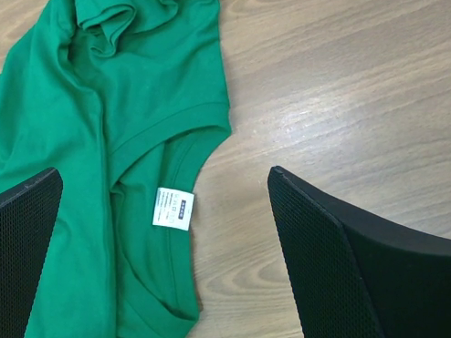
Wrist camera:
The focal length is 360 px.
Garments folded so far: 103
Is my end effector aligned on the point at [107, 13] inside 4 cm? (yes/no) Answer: No
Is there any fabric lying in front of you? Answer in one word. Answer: Yes
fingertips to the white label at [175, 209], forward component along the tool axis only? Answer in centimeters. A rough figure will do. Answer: ~5 cm
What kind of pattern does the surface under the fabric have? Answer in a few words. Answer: Wood grain
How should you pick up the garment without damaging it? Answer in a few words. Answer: Pinch a fold and lift gently
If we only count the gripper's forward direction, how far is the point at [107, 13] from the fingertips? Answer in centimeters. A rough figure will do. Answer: ~17 cm
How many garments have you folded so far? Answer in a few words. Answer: 103 garments
